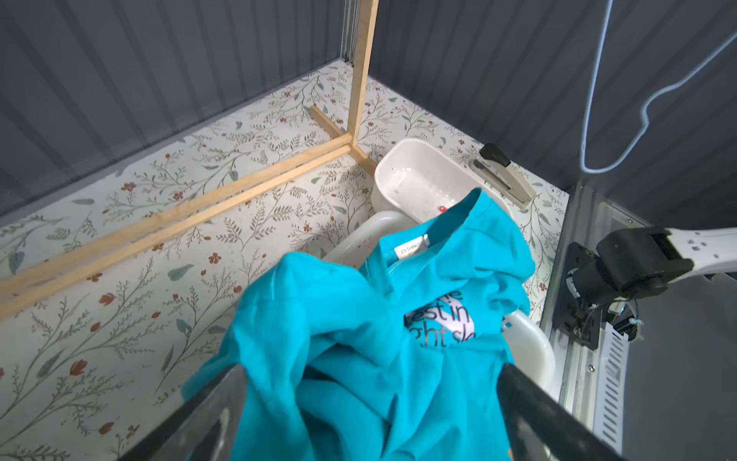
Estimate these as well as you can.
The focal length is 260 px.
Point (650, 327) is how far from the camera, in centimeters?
46.2 centimeters
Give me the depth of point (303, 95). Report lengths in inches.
25.0 inches
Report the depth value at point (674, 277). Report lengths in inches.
13.7 inches
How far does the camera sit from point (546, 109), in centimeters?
60.2 centimeters
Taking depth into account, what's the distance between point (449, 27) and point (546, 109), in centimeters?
29.3 centimeters
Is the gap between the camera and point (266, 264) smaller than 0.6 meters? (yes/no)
yes
